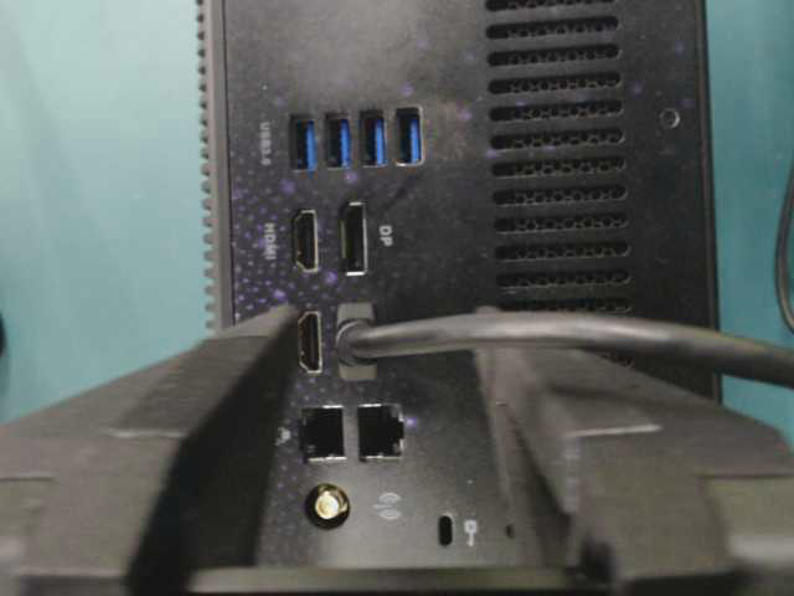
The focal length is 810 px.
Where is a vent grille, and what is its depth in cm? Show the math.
Pixel: (541, 270)
Edges: (494, 159), (625, 154)
Span in the image = √((625 − 494)² + (159 − 154)²) = 131 px
True span ≈ 2.8 cm
Distance = focal length × true span / span in the image = 810 × 2.8 / 131 = 17.3 cm
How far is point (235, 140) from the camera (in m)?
0.188
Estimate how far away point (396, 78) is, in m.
0.183
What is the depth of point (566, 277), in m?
0.180
